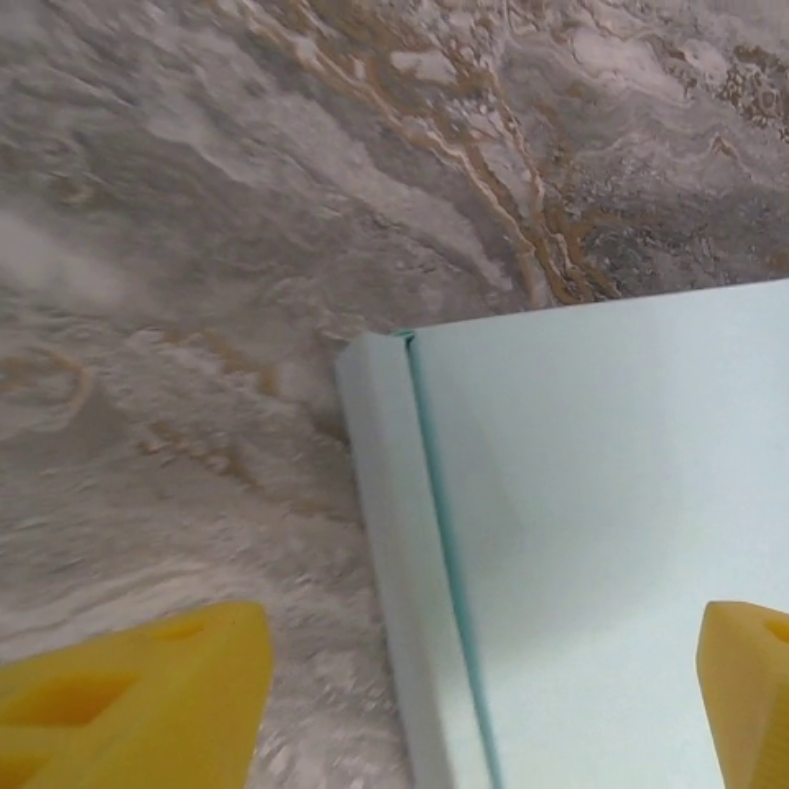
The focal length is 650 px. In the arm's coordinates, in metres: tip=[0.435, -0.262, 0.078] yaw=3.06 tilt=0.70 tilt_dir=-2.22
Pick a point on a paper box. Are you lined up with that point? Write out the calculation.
Paper box: pixel (681, 526)
Spot straight below the gripper: (445, 617)
Error right in the picture ≈ 0.050 m
Error up in the picture ≈ 0.013 m
Picture right, in the arm's axes = (cos(yaw), sin(yaw)) = (cos(3.06), sin(3.06)) = (-0.997, 0.082)
Picture up, in the arm's axes = (-sin(yaw), cos(yaw)) = (-0.082, -0.997)
Move = error right × picture right + error up × picture up = 0.050 × (-0.997, 0.082) + 0.013 × (-0.082, -0.997) = (-0.051, -0.009) m
Goal = tip + move = (0.435, -0.262) + (-0.051, -0.009) = (0.384, -0.271) m
Distance to move = √((-0.051)² + (-0.009)²) = 0.052 m
Lined up (within 0.02 m)? 0.052 ≥ 0.02, so no
